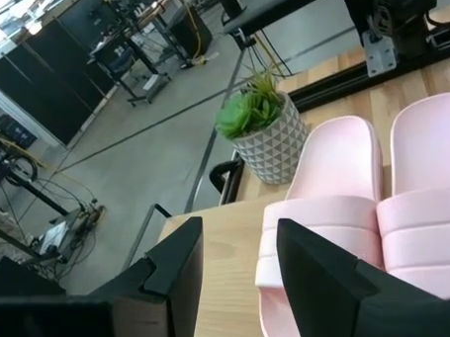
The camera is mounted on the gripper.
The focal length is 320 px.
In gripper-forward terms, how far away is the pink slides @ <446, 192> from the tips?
The pink slides @ <446, 192> is 2.8 inches ahead.
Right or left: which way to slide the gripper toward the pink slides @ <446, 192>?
Right, as far as I can tell.
